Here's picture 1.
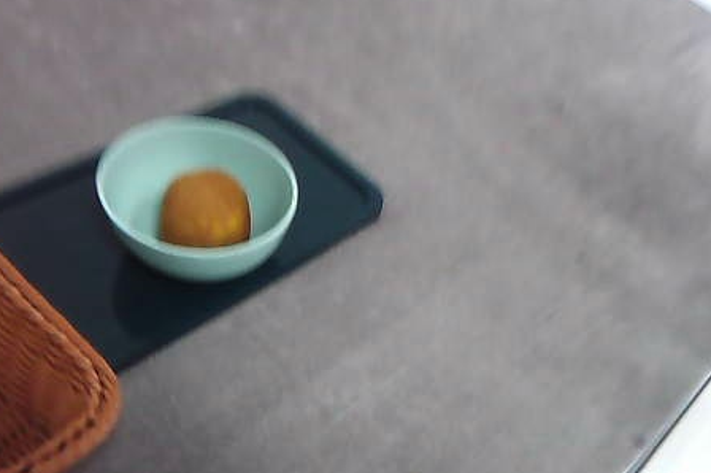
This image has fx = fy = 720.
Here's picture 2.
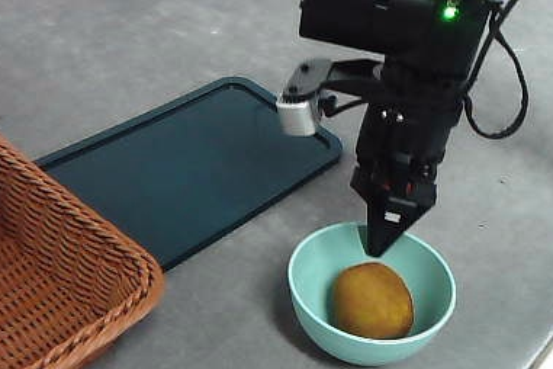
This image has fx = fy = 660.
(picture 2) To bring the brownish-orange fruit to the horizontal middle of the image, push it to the left.
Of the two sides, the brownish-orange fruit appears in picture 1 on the left.
